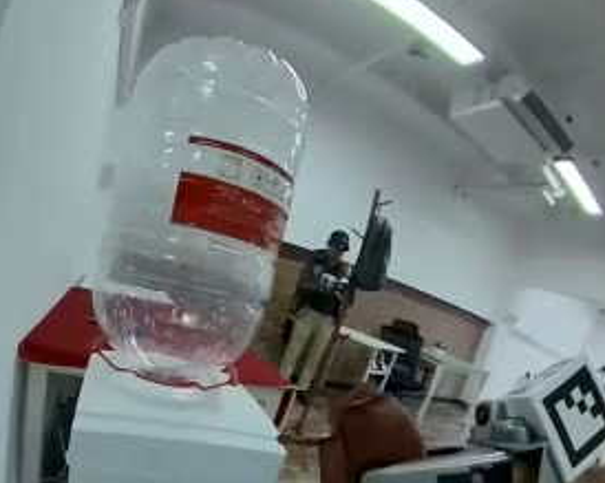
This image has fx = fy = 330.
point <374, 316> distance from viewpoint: 3.88m
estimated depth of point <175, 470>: 0.30m
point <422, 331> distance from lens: 4.28m
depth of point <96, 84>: 1.18m
